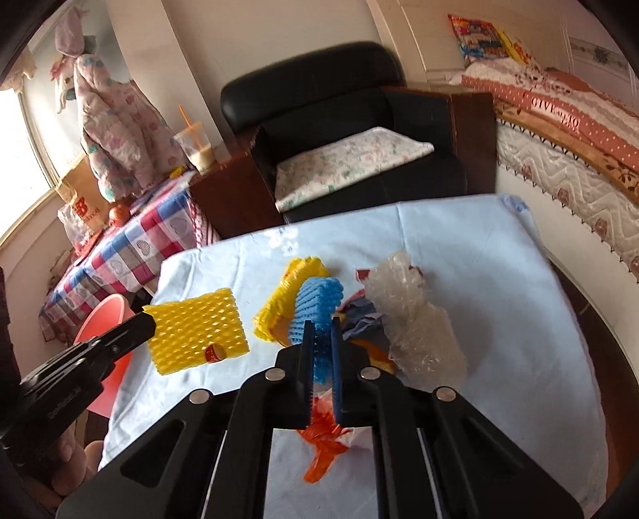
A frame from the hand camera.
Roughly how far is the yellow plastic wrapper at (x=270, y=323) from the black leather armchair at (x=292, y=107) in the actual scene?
Around 38.2 inches
